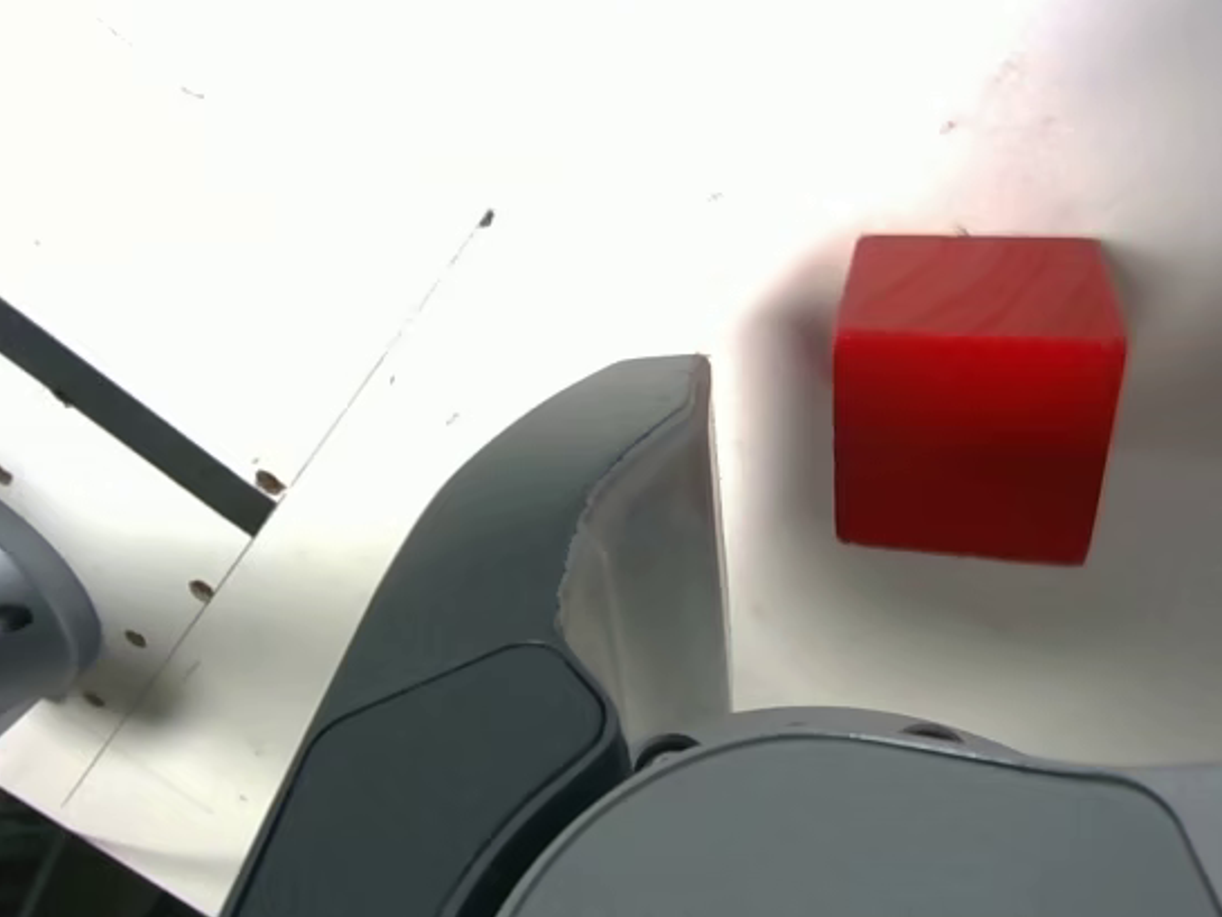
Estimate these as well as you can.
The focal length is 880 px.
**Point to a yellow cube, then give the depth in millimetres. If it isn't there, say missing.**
missing

**Does the photo show a plain red cube? Return a boolean.**
True

